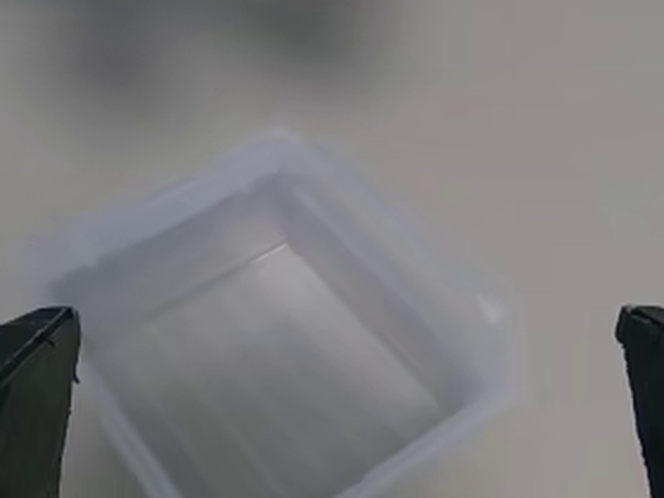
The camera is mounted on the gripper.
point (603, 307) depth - 31.2 centimeters
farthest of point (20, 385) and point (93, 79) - point (93, 79)
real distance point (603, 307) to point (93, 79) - 22.0 centimeters
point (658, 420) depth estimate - 11.5 centimeters
